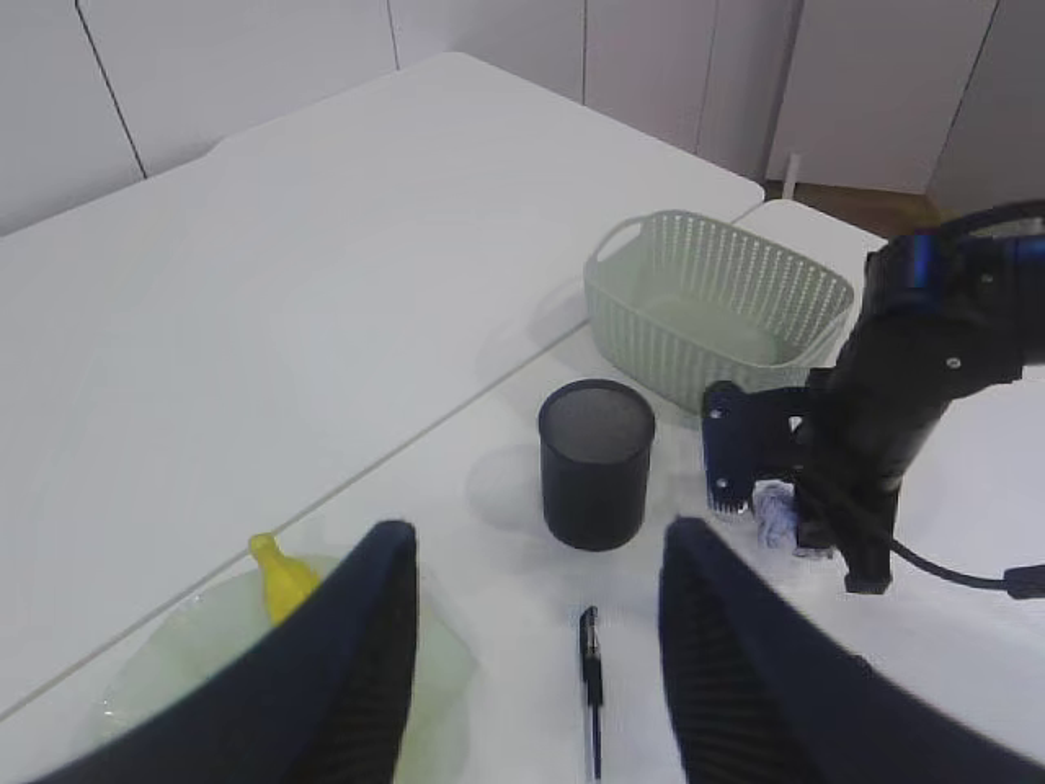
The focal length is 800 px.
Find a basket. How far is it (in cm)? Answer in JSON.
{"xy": [698, 302], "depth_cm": 78.6}
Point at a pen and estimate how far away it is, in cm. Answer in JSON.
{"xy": [590, 641], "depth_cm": 54.4}
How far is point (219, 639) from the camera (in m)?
0.530
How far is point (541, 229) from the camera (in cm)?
90.5
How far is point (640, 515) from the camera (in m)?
0.605
